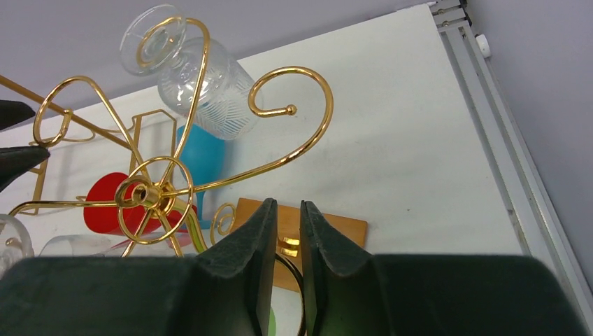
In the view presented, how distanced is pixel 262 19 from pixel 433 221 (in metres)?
0.46

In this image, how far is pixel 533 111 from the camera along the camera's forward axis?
0.44 meters

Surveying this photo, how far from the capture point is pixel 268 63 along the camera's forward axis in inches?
24.11

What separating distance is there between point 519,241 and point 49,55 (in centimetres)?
85.4

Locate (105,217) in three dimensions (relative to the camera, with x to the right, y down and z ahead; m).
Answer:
(-0.245, 0.064, 0.391)

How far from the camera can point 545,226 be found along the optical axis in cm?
41.4

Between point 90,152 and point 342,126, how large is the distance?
554mm

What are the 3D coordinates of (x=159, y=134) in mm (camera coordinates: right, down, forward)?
(-280, -70, 630)

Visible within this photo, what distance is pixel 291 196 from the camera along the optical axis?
509mm

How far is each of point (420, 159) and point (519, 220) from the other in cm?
15.4

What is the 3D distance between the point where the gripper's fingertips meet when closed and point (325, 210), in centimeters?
34.5

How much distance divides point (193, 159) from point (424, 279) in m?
0.51

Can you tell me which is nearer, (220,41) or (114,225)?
(114,225)

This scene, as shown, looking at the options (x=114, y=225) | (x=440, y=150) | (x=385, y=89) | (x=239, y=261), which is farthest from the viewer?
(x=385, y=89)

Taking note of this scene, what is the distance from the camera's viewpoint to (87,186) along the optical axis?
0.64 meters

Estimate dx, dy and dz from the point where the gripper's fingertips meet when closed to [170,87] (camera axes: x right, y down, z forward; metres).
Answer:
(-0.085, -0.075, 0.066)

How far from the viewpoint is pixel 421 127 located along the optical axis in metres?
0.49

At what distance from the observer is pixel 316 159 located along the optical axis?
519mm

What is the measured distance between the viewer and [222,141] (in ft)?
1.78

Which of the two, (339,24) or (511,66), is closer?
(511,66)

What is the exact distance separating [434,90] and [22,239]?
54.2 cm

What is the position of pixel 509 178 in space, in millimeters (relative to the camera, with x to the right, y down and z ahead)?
(316, 15, 441)

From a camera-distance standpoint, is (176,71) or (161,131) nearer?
(176,71)

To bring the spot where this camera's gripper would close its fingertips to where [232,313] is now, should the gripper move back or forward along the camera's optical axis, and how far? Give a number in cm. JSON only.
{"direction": "back", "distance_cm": 9.5}

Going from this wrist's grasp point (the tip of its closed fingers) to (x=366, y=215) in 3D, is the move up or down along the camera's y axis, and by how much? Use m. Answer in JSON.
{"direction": "down", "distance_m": 0.056}

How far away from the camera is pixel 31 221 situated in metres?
0.65

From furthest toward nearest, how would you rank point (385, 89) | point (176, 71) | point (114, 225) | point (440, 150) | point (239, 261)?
1. point (385, 89)
2. point (440, 150)
3. point (114, 225)
4. point (176, 71)
5. point (239, 261)
